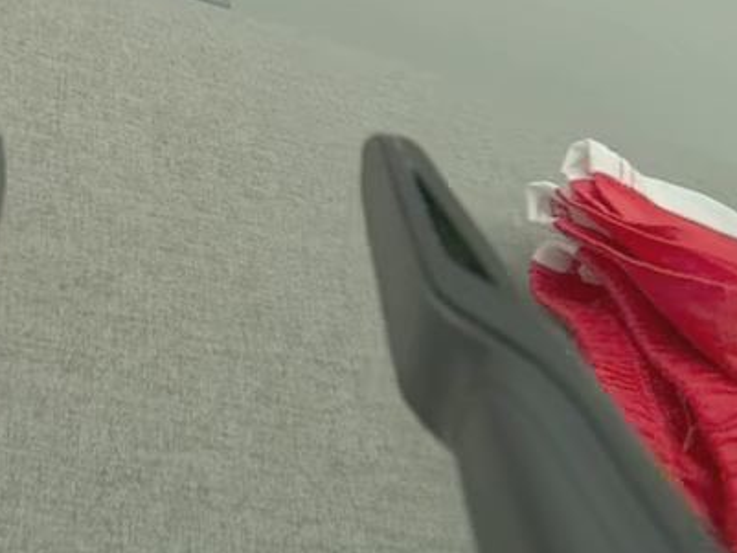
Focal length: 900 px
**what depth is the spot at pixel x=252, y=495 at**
22.2 centimeters

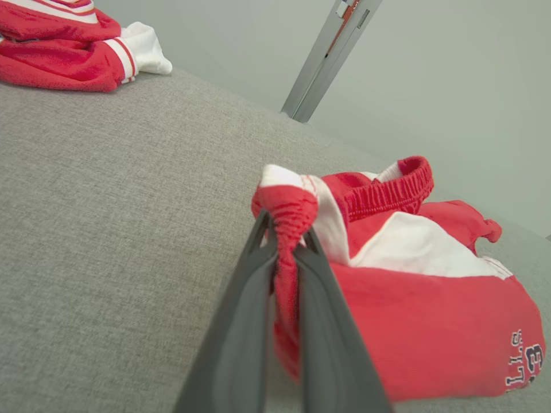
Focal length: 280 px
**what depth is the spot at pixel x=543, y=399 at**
20.6 centimeters

